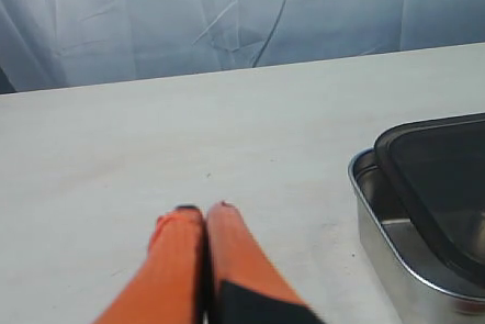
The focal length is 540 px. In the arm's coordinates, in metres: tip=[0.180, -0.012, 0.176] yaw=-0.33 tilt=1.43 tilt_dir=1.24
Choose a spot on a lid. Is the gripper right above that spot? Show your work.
Lid: pixel (469, 177)
Where the gripper would land: below the image
Error right in the image ≈ 0.204 m
Error up in the image ≈ 0.251 m
Image right, in the arm's axes = (cos(yaw), sin(yaw)) = (cos(-0.33), sin(-0.33)) = (0.946, -0.324)
Image up, in the arm's axes = (-sin(yaw), cos(yaw)) = (0.324, 0.946)
Move = error right × image right + error up × image up = 0.204 × (0.946, -0.324) + 0.251 × (0.324, 0.946) = (0.274, 0.171) m
Target = tip + move = (0.180, -0.012) + (0.274, 0.171) = (0.454, 0.159) m
Length of the move = √(0.274² + 0.171²) = 0.323 m
Lined up (within 0.02 m)? 0.323 ≥ 0.02, so no
